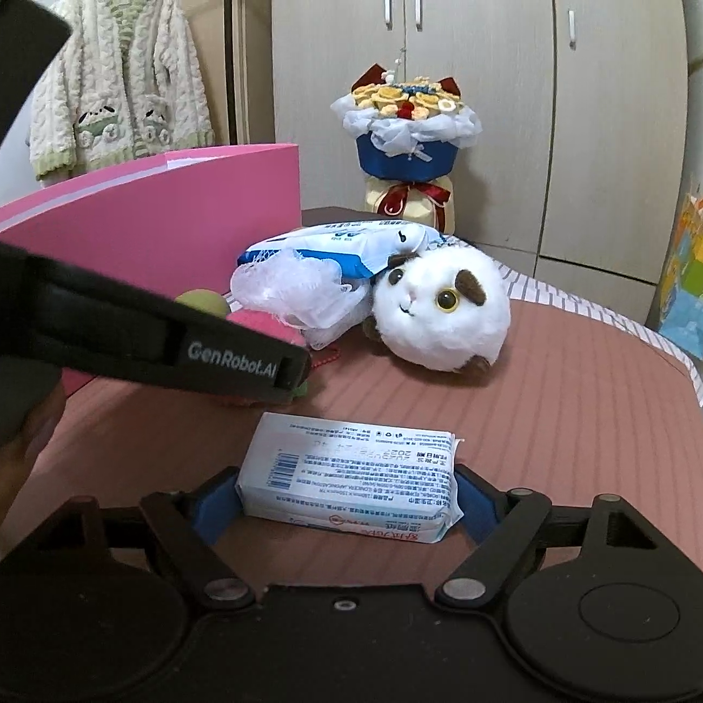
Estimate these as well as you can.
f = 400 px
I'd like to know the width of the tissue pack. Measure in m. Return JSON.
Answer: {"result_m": 0.038}
